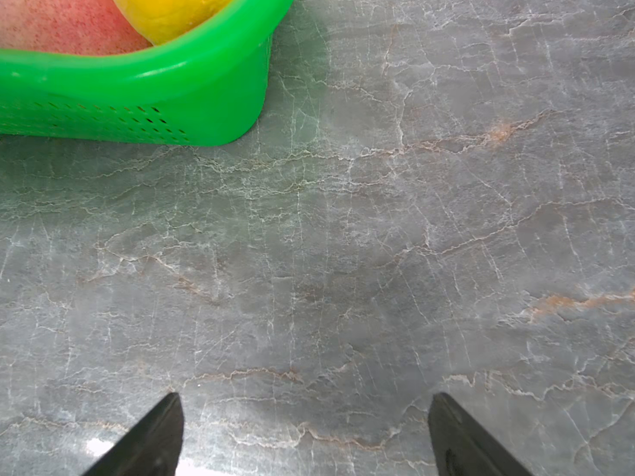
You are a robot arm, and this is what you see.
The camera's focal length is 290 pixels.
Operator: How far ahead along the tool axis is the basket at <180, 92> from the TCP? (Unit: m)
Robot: 0.051
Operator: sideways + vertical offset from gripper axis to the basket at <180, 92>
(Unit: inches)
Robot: 1.7 to the left, then 3.4 up
